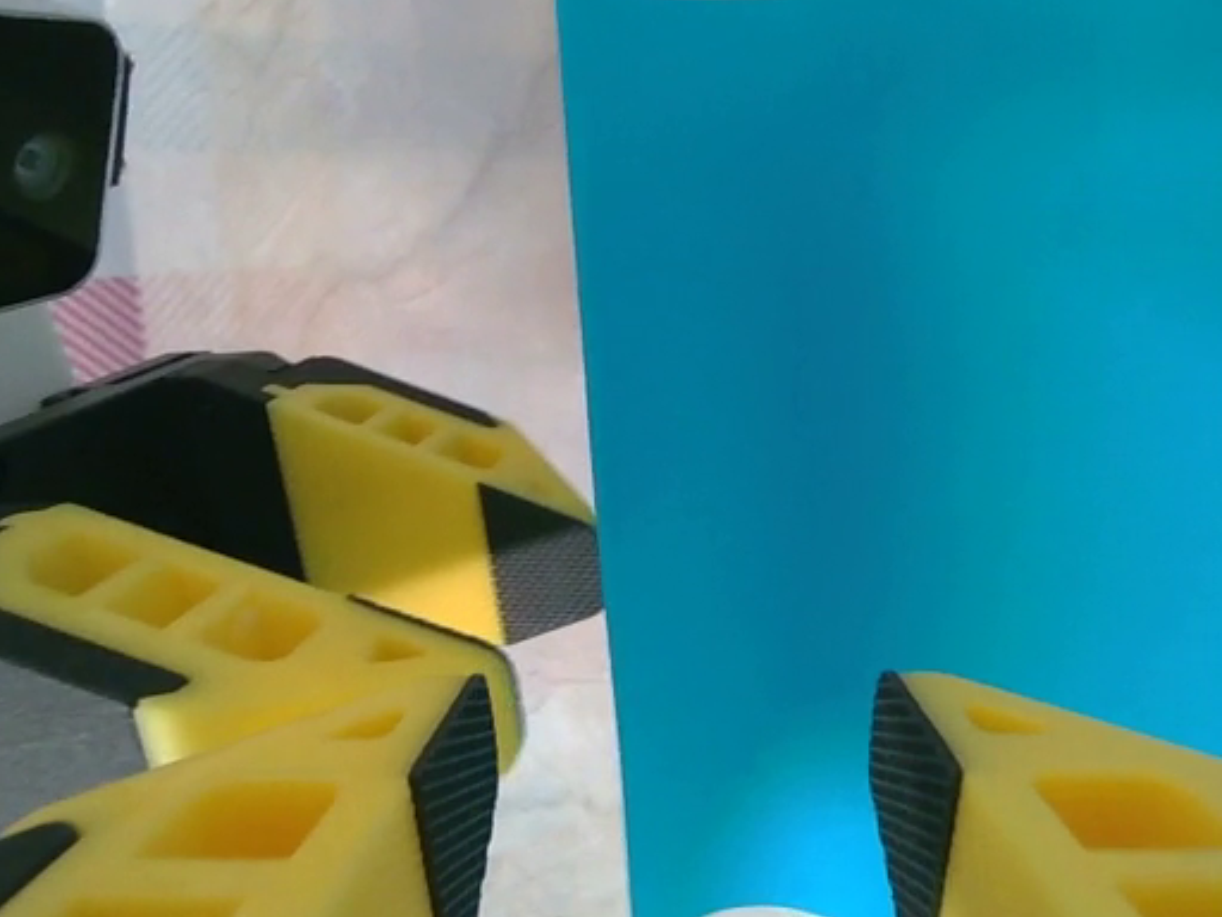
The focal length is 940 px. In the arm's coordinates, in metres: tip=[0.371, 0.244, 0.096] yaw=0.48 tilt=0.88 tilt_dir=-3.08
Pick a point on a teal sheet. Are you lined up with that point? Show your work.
Teal sheet: pixel (941, 242)
Going straight down, the gripper lands at: (1073, 532)
Error right in the picture: about -0.025 m
Error up in the picture: about 0.046 m
Picture right, in the arm's axes = (cos(yaw), sin(yaw)) = (cos(0.48), sin(0.48)) = (0.887, 0.462)
Picture up, in the arm's axes = (-sin(yaw), cos(yaw)) = (-0.462, 0.887)
Move = error right * picture right + error up * picture up = -0.025 * (0.887, 0.462) + 0.046 * (-0.462, 0.887) = (-0.043, 0.029) m
Goal = tip + move = (0.371, 0.244) + (-0.043, 0.029) = (0.328, 0.273) m
Distance to move = sqrt((-0.043)^2 + 0.029^2) = 0.052 m
Lined up (within 0.02 m)? 0.052 >= 0.02, so no
